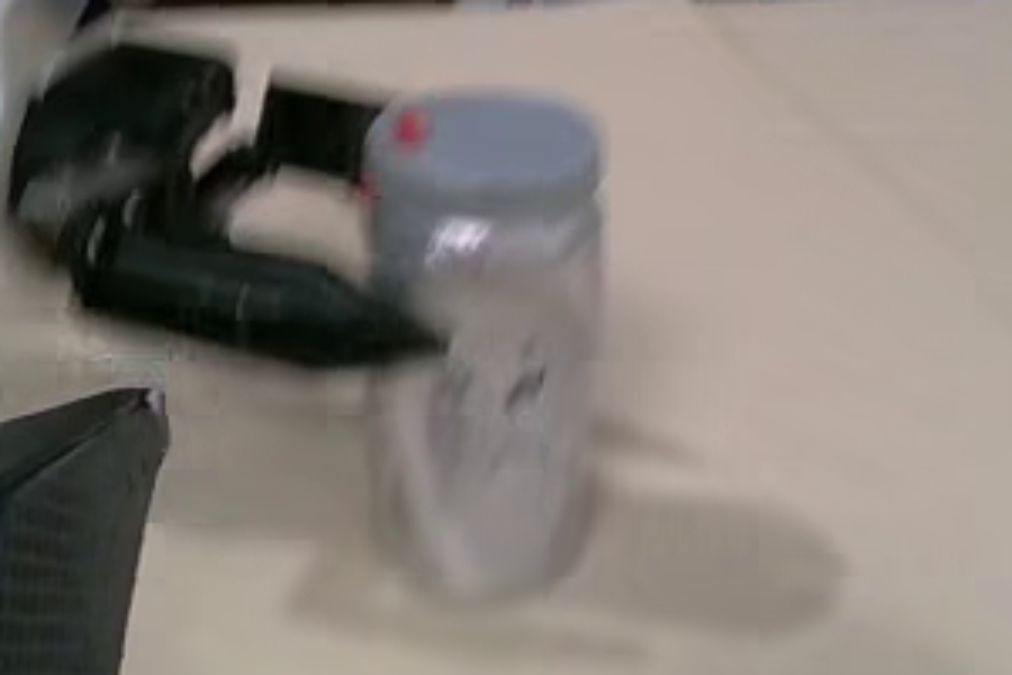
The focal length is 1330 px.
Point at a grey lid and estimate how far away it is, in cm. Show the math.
Location: (463, 153)
Endpoints: (366, 153), (602, 153)
Size in the image = 602 - 366 = 236 px
Physical size: about 4.9 cm
Depth = focal length * physical size / size in the image = 1330 * 4.9 / 236 = 27.6 cm
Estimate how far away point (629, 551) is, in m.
0.32
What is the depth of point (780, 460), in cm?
35.5
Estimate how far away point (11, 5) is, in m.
0.27
